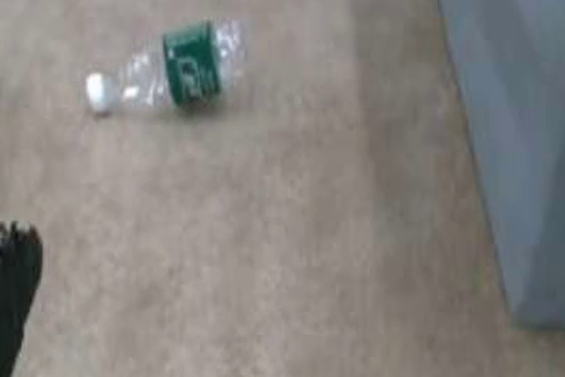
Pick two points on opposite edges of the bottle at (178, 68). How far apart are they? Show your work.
True size ≈ 17.8 cm
Endpoints: (86, 97), (243, 49)
Size in pixels = √((243 - 86)² + (97 - 49)²) = 164 px
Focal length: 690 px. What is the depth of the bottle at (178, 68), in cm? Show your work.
Depth = focal length × true size / size in pixels = 690 × 17.8 / 164 = 74.9 cm
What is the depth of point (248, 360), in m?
0.581
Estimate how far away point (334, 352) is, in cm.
58.7
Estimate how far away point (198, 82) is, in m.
0.740
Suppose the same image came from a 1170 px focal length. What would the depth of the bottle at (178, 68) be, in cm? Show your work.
Depth = focal length × true size / size in pixels = 1170 × 17.8 / 164 = 127.0 cm
